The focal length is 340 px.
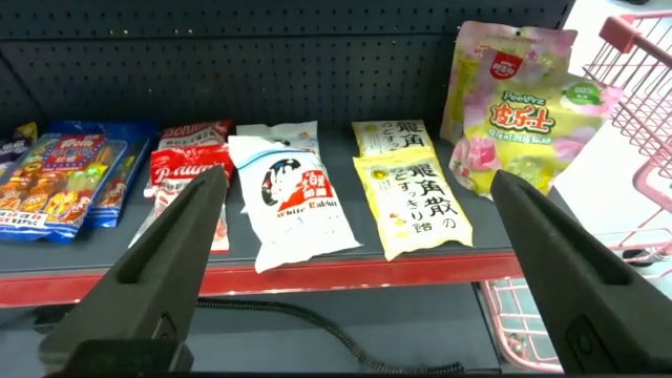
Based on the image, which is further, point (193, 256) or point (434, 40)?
point (434, 40)

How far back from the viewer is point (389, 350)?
62.3 cm

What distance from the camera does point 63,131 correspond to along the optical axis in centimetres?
49.6

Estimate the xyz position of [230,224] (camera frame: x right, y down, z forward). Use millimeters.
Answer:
(-128, 32, 414)

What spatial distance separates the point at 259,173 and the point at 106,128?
0.871 feet

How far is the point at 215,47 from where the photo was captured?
1.501ft

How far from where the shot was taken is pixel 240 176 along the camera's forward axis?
0.407 m

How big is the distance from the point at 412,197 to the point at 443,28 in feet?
0.757

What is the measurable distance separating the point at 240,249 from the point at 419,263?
0.657ft

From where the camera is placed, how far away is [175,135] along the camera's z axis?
0.507 meters

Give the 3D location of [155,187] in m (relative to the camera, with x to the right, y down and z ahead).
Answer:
(-0.223, -0.012, 0.425)

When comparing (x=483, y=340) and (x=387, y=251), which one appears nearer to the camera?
(x=387, y=251)

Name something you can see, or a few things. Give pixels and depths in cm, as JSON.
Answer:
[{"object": "pink-green bag", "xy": [520, 105], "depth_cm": 38.4}, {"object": "white bag", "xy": [293, 200], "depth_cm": 39.6}]

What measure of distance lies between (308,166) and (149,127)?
27.9 cm

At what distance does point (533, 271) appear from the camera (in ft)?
0.341

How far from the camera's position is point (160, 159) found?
1.490ft

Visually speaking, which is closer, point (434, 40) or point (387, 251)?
point (387, 251)

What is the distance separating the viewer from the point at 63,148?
46.6cm
